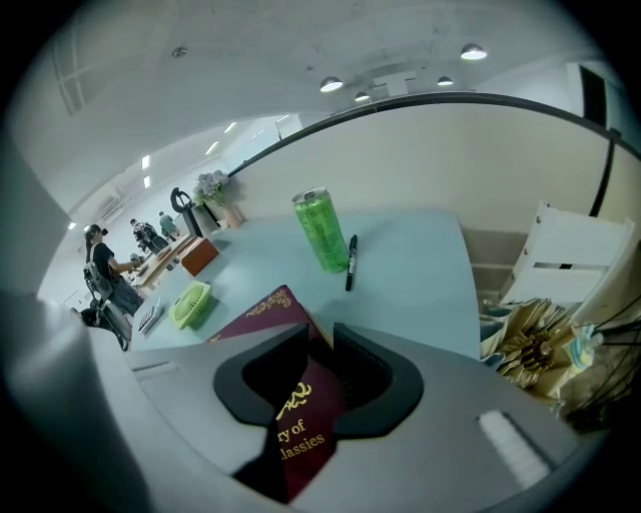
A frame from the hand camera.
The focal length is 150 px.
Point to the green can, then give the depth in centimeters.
(321, 231), 22 cm
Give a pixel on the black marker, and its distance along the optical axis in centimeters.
(351, 264), 27 cm
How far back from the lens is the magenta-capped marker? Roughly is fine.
I can't answer that: there isn't a magenta-capped marker in the photo.
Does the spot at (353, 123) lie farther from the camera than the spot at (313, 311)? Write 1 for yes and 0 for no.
1
